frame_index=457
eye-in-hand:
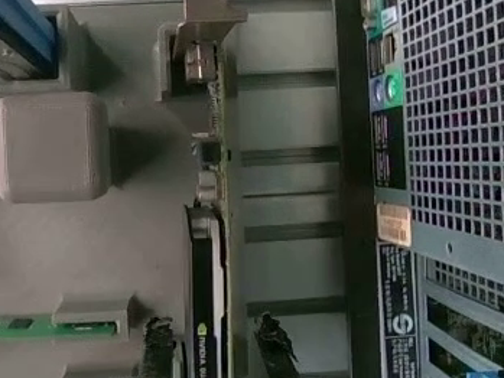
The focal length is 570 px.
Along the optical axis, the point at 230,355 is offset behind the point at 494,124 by 34 mm.
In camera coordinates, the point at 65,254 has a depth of 282 mm.
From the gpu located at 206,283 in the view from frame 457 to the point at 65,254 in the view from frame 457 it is 102 mm.
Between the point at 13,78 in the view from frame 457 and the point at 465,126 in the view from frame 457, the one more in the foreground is the point at 465,126 in the view from frame 457.
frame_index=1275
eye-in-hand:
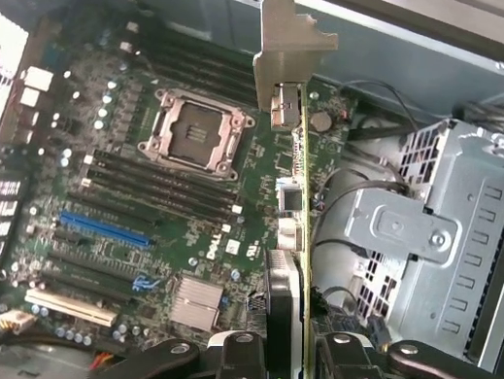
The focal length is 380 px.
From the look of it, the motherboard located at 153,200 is 380 mm from the camera.
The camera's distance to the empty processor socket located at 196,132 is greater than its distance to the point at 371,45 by 113 mm.
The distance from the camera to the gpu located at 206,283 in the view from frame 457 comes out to 215 mm.
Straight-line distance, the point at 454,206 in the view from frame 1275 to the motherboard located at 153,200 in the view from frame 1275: 273 mm.
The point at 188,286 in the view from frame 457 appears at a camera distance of 216 mm.
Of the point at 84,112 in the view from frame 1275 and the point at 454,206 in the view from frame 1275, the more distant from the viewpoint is the point at 84,112 in the view from frame 1275.
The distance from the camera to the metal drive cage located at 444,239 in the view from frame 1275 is 300 mm.
